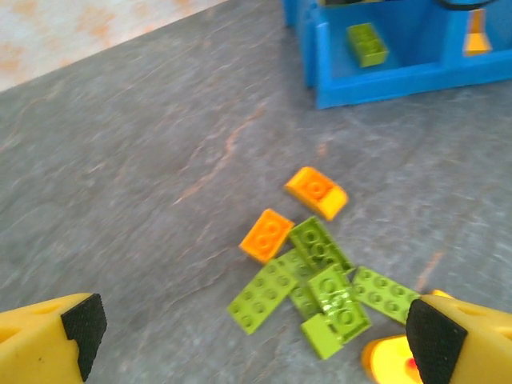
Suppose the image were accidentally flipped horizontally. Would the hollow orange brick at 266,238 then show up to the right or left of the lime green brick at 378,291?
A) right
B) left
-> A
If the lime green brick at 378,291 and the hollow orange brick at 266,238 swapped places, which way would the hollow orange brick at 266,238 have to move across the image, left or right?
A) left
B) right
-> B
Which of left or right would make the claim 'the long green brick at 310,238 isn't on the gripper's ___' the truth, judging by the camera view?
A) left
B) right
-> A
